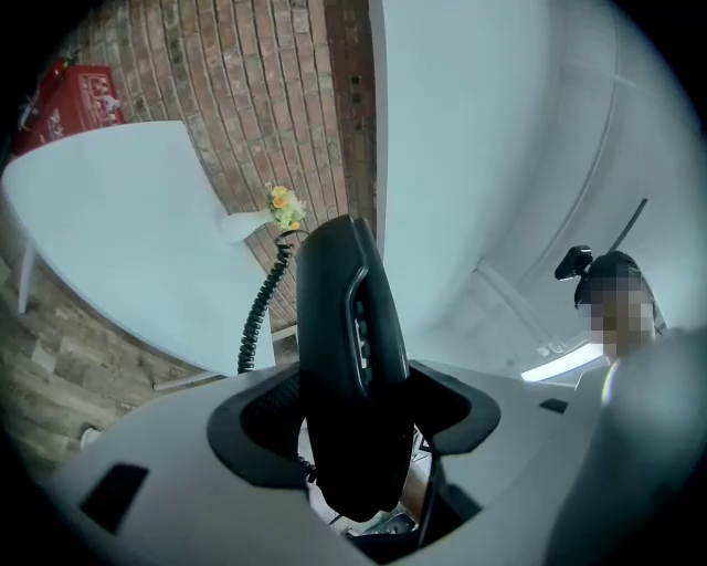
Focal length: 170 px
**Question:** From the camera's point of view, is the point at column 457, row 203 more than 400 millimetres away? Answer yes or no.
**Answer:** yes

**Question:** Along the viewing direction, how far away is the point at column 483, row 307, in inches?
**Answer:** approx. 79.0 inches

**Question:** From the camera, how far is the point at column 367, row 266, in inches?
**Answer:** approx. 4.0 inches

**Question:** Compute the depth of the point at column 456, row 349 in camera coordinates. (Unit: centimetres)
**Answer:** approx. 257.7 centimetres

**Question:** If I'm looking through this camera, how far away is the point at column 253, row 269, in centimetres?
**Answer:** approx. 69.7 centimetres

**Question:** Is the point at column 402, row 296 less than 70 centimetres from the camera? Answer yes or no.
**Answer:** no

